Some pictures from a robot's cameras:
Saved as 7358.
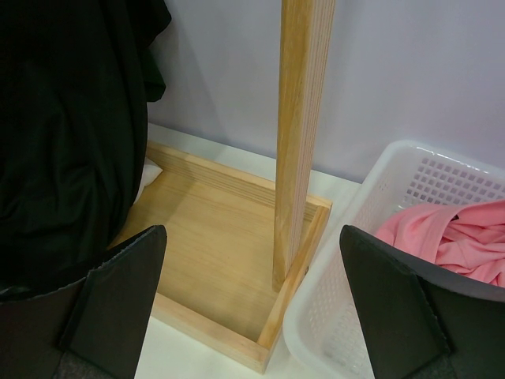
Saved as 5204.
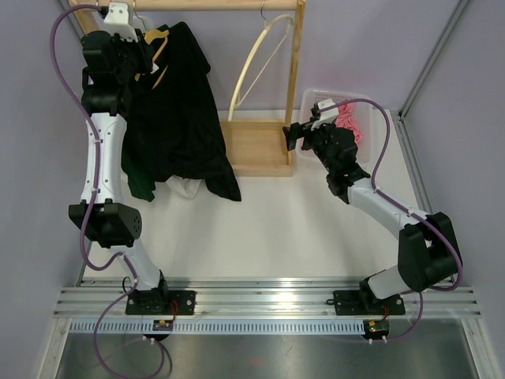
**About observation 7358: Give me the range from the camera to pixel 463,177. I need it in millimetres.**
424 mm.

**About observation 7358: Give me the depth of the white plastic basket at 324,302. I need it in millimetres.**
339 mm.

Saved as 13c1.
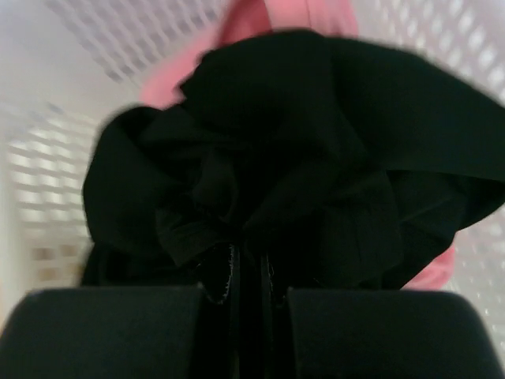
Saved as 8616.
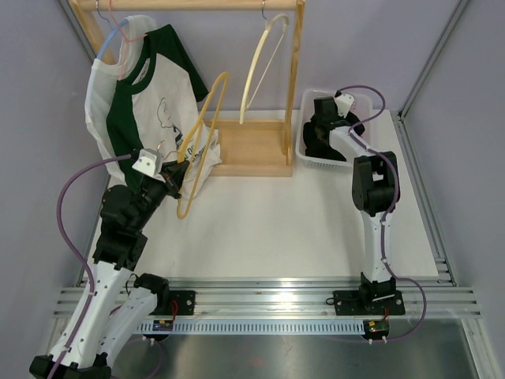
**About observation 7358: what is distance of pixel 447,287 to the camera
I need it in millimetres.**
74 mm.

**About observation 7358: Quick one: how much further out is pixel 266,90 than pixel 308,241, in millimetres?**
85 mm.

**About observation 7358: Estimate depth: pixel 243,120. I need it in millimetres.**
553 mm.

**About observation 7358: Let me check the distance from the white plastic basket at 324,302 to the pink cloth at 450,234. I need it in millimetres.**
174 mm.

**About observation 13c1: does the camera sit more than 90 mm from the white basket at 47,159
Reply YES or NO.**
YES.

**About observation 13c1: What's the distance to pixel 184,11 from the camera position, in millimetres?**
209 mm.

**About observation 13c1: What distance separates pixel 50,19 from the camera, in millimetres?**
179 mm.

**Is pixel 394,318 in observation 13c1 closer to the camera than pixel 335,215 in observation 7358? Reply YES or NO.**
YES.

